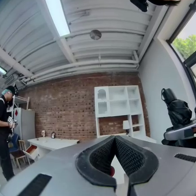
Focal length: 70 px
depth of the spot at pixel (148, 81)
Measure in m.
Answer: 1.34 meters
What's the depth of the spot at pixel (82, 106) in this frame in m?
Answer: 1.71 meters
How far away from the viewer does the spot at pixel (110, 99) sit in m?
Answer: 1.54 meters
